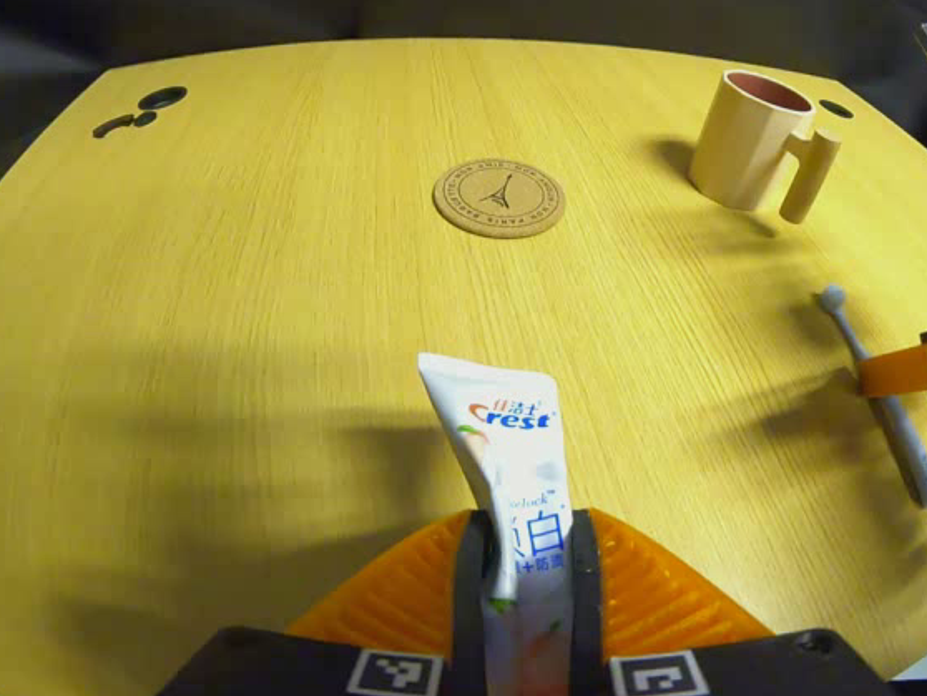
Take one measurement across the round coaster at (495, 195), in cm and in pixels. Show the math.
Real size: about 8.9 cm
Edge pixels: (434, 198), (562, 198)
Size in the image = 562 - 434 = 128 px
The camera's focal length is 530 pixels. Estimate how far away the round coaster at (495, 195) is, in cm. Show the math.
Distance = focal length * real size / size in the image = 530 * 8.9 / 128 = 36.9 cm
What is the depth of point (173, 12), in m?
0.390
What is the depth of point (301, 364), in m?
0.247
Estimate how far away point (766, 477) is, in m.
0.243
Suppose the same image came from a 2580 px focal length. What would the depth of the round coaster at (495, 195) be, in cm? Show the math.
Distance = focal length * real size / size in the image = 2580 * 8.9 / 128 = 179.4 cm
